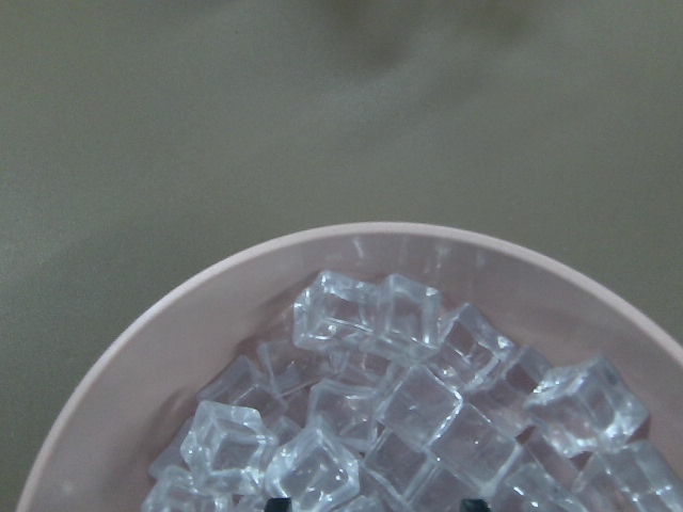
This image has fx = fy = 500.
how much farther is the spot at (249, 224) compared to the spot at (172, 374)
1.3 in
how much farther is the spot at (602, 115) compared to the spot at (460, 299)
1.6 in
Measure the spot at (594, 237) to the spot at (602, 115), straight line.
2.8 in
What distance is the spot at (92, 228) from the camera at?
9.6 in
